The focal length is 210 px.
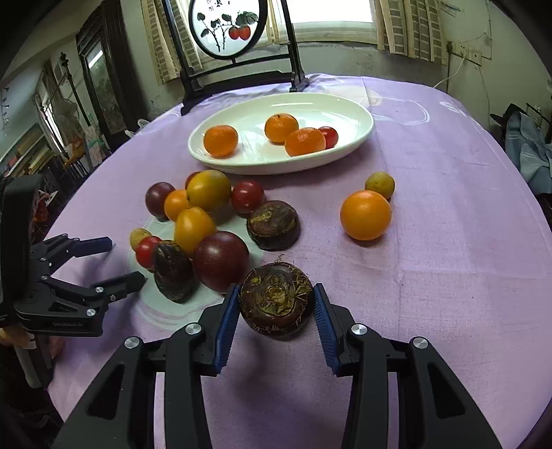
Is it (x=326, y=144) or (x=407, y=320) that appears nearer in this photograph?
(x=407, y=320)

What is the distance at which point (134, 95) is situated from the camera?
107.8 centimetres

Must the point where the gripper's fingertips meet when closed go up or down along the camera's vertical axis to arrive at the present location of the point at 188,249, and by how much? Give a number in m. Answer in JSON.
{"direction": "up", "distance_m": 0.026}

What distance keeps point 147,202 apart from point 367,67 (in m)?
1.14

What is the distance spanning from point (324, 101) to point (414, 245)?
28.9 cm

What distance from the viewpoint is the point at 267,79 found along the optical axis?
17.66 inches

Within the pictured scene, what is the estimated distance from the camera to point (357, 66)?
76.3 cm

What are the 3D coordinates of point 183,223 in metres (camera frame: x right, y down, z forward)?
(-0.072, -0.009, 0.151)

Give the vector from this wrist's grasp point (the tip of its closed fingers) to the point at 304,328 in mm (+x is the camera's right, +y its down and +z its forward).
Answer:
(16, 21, -8)

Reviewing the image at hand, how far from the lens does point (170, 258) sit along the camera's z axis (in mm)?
129

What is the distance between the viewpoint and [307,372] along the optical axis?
4.07 inches

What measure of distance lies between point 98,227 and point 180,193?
19.2 cm

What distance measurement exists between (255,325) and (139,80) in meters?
1.91

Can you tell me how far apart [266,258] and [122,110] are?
1.76 meters

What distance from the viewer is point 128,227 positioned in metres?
0.22

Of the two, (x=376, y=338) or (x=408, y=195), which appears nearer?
(x=376, y=338)

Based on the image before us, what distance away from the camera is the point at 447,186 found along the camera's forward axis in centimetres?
16.8

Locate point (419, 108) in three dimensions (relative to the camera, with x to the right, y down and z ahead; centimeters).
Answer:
(27.6, -24.6, 29.0)

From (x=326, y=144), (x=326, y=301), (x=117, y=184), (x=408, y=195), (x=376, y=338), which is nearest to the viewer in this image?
(x=376, y=338)

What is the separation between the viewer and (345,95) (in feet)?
1.18

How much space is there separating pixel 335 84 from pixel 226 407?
0.60 metres

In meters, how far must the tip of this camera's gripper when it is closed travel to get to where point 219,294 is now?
0.05

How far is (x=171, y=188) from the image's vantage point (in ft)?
0.68

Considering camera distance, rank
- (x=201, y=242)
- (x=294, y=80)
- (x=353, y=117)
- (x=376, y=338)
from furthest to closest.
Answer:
(x=294, y=80), (x=353, y=117), (x=201, y=242), (x=376, y=338)

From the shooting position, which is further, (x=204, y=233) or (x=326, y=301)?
(x=204, y=233)

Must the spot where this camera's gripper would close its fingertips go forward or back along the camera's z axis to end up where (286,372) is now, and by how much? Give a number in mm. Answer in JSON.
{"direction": "back", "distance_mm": 24}

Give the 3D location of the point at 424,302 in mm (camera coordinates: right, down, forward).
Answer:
(98, 45, 112)
